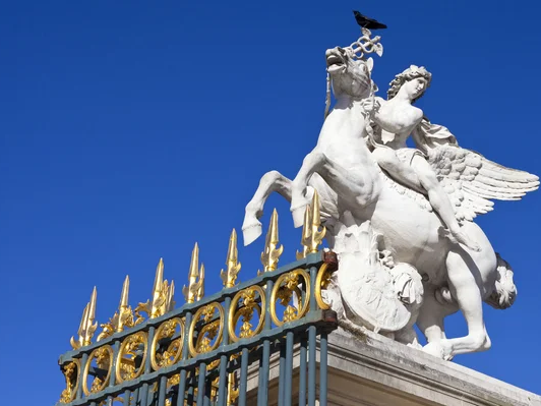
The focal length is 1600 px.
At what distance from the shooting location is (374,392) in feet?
33.5

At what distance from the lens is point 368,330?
37.2 feet

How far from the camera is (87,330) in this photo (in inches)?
414

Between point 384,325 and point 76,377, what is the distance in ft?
7.72

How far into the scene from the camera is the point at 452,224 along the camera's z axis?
42.0 ft

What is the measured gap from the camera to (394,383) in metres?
10.3

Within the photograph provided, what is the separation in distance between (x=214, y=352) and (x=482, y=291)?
15.7ft

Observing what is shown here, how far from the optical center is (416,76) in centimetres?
1432

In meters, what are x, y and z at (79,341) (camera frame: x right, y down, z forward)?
(-1.26, 0.91, 10.55)

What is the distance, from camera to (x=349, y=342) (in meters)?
10.0

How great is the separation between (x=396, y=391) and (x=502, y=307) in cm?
382

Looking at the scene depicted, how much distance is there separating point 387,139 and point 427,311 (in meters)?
1.67

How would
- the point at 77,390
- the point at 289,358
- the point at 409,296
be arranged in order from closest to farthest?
the point at 289,358 → the point at 77,390 → the point at 409,296

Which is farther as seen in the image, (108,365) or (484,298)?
(484,298)

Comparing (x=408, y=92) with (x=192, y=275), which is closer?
(x=192, y=275)

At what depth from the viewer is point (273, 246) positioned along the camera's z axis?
9042 mm

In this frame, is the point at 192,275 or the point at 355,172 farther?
the point at 355,172

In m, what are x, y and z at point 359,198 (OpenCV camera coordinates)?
(0.69, -0.03, 12.46)

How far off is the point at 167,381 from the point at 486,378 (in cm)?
306

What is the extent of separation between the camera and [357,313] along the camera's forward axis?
11411 millimetres

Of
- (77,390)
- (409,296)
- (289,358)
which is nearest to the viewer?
(289,358)

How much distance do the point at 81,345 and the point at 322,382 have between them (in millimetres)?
2644

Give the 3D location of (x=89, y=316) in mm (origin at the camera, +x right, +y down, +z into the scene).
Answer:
(-1193, 753, 10589)
